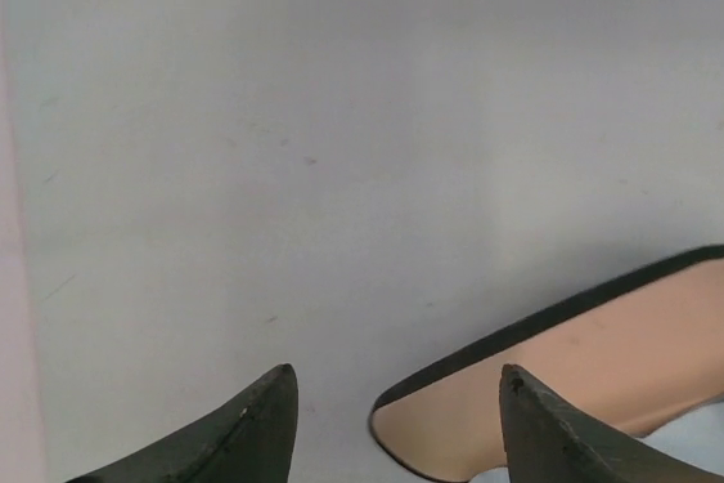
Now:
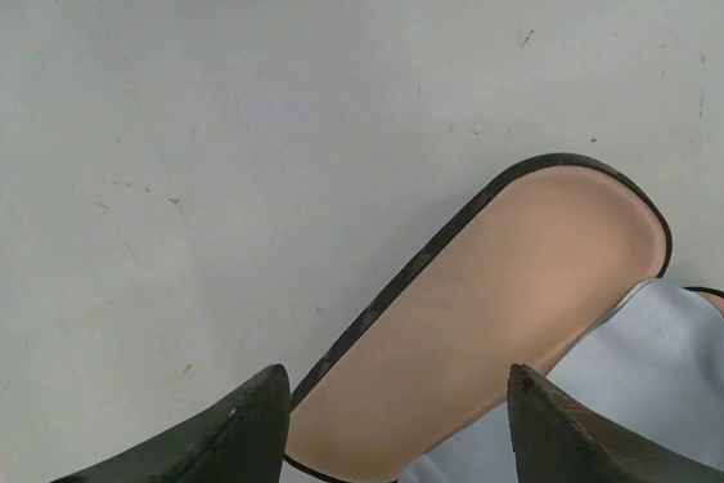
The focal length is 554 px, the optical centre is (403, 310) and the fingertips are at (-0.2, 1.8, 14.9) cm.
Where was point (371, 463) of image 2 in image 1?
[452, 461]
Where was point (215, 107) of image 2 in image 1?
[383, 88]
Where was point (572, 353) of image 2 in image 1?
[685, 418]
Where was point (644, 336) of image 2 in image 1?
out of view
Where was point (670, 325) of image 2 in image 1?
out of view
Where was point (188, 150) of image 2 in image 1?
[341, 118]
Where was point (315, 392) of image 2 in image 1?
[432, 388]
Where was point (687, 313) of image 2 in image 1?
out of view
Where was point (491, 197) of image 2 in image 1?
[678, 268]
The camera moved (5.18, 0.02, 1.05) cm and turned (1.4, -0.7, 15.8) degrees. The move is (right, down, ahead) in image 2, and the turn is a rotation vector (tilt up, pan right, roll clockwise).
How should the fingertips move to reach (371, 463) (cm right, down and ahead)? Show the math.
In image 1: (452, 461)
Lens distortion: small
With the camera's turn undone = (452, 461) rotated by (-1.4, 0.7, -15.8) degrees = (501, 456)
Parallax in x = 501 - 371 = 130 px
Pixels from centre = 501 - 403 = 98 px
Depth = (focal length · move right - pixels from centre · move ahead) / parallax = (554 · 5.18 - 98 · 1.05) / 130 = (2869.72 - 102.9) / 130 = 2766.82 / 130 = 21.3 cm
Right of the camera = (x - centre x) · depth / focal length = (371 - 403) · 21.3 / 554 = -1.2 cm
Down from the camera = (y - centre y) · depth / focal length = (463 - 310) · 21.3 / 554 = 5.9 cm
Offset = (right, down, depth) - fingertips = (-1.2, 5.9, 21.3) - (-0.2, 1.8, 14.9) = (-1.0, 4.1, 6.4) cm
Would the fingertips close on that exact spot? no
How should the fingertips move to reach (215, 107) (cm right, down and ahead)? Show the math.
In image 1: (383, 88)
Lens distortion: small
With the camera's turn undone = (383, 88) rotated by (-1.4, 0.7, -15.8) degrees = (333, 116)
Parallax in x = 333 - 215 = 118 px
Pixels from centre = 333 - 403 = -70 px
Depth = (focal length · move right - pixels from centre · move ahead) / parallax = (554 · 5.18 - (-70) · 1.05) / 118 = (2869.72 - (-73.5)) / 118 = 2943.22 / 118 = 24.9 cm
Right of the camera = (x - centre x) · depth / focal length = (215 - 403) · 24.9 / 554 = -8.4 cm
Down from the camera = (y - centre y) · depth / focal length = (107 - 310) · 24.9 / 554 = -9.1 cm
Offset = (right, down, depth) - fingertips = (-8.4, -9.1, 24.9) - (-0.2, 1.8, 14.9) = (-8.2, -10.9, 10.0) cm
Would the fingertips close on that exact spot? no
